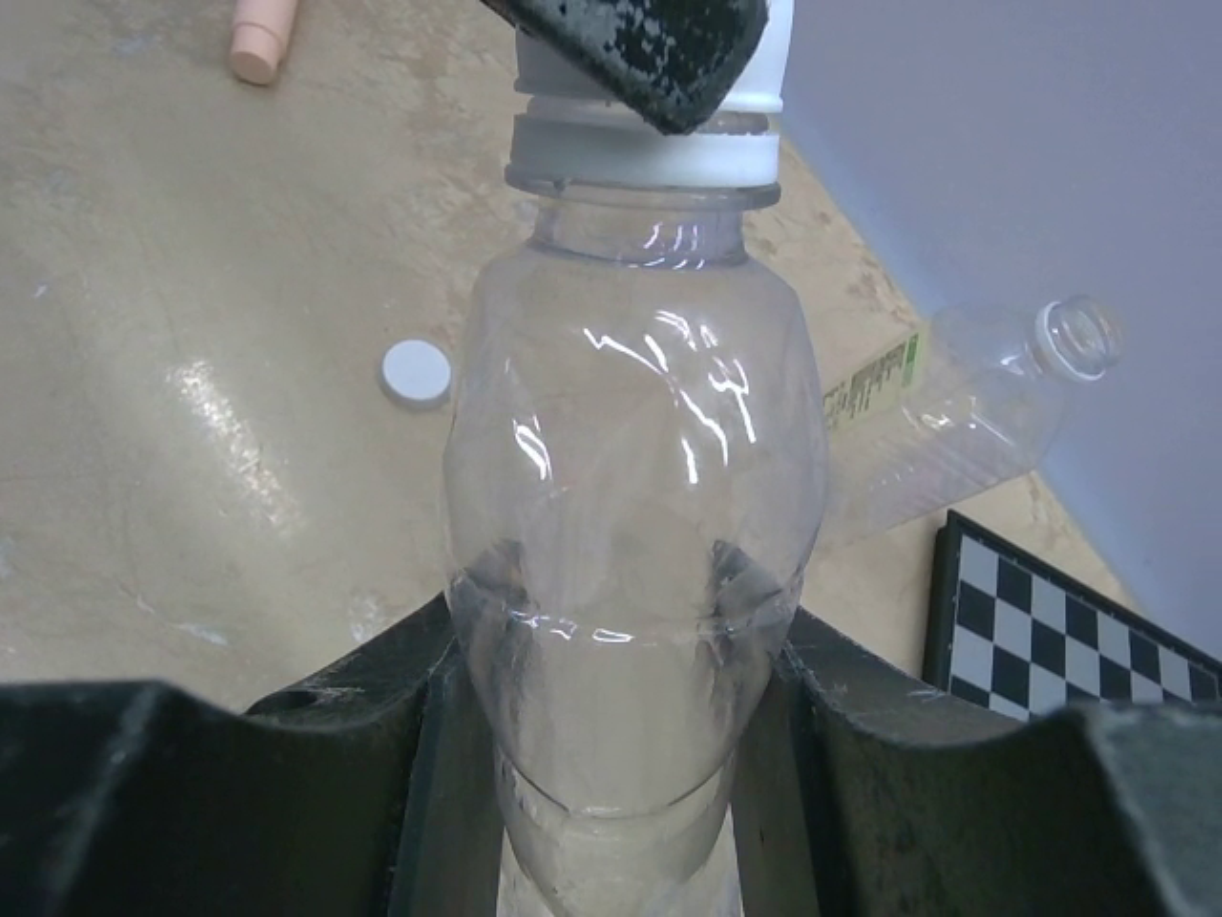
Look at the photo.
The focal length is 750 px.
What's the distance to the white cap seen at x=417, y=373 from the camera position in meters? Answer in a sentence.
Answer: By my estimate, the white cap seen at x=417, y=373 is 0.431 m from the camera.
Estimate the distance between the camera and the small bottle seen at x=957, y=409. Measure in meters. Answer in a sentence.
Answer: The small bottle seen at x=957, y=409 has a depth from the camera of 0.367 m.
real length of the small bottle seen at x=957, y=409 in meters? Answer in a sentence.
Answer: The longest measurement of the small bottle seen at x=957, y=409 is around 0.150 m.
